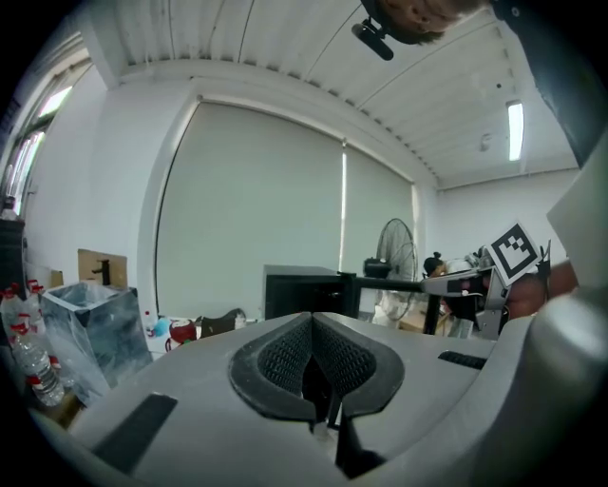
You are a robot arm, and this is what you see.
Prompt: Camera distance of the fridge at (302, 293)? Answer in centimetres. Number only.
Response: 58

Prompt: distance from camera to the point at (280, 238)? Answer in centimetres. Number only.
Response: 127

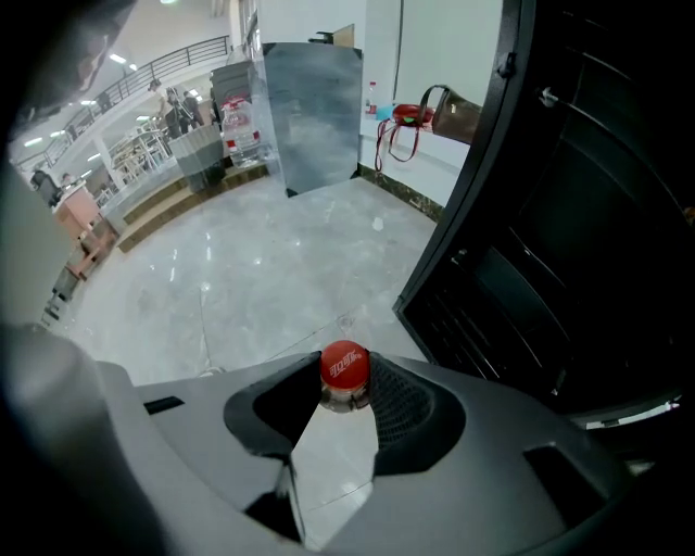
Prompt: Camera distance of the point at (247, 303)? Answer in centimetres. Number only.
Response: 50

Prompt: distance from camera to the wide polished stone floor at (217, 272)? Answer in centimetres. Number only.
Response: 57

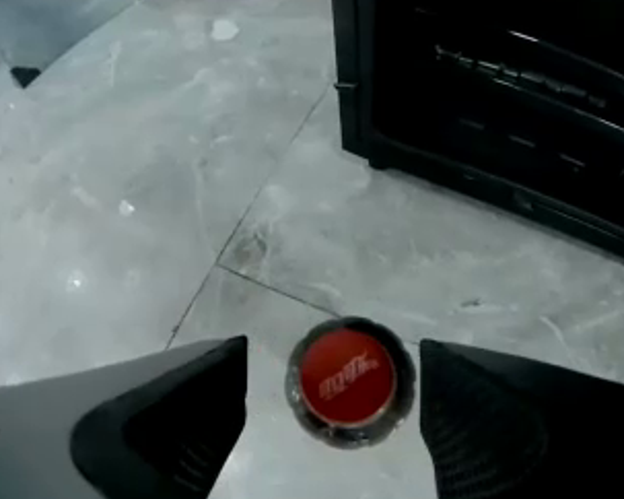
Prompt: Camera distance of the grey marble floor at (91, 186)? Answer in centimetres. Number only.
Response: 37

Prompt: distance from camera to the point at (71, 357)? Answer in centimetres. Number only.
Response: 27

